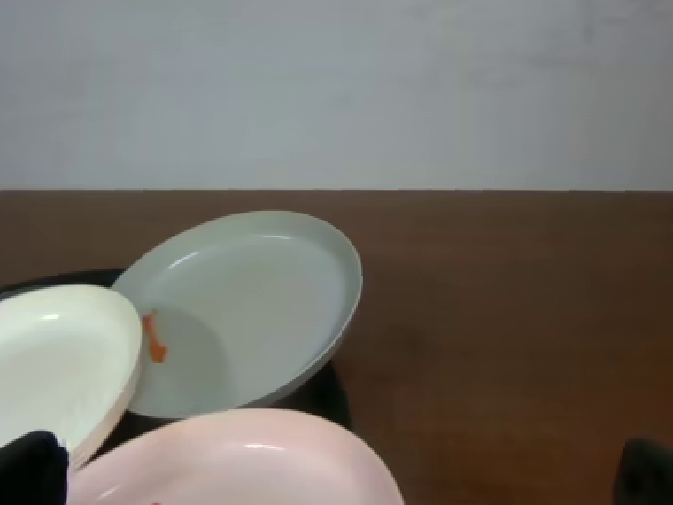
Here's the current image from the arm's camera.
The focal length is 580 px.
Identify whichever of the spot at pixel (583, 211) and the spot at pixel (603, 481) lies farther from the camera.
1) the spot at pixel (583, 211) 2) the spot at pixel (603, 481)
1) the spot at pixel (583, 211)
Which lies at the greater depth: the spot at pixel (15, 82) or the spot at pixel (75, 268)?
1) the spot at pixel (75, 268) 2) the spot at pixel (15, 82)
2) the spot at pixel (15, 82)
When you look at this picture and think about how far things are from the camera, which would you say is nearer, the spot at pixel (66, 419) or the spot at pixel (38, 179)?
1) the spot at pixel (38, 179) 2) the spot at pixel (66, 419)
2) the spot at pixel (66, 419)
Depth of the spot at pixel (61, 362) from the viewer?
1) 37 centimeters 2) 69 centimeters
1) 37 centimeters
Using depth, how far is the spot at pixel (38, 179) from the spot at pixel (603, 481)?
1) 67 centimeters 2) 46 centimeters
1) 67 centimeters
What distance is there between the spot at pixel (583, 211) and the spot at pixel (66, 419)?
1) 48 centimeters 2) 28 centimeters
1) 48 centimeters
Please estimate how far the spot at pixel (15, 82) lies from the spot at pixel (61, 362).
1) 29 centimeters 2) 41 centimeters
2) 41 centimeters
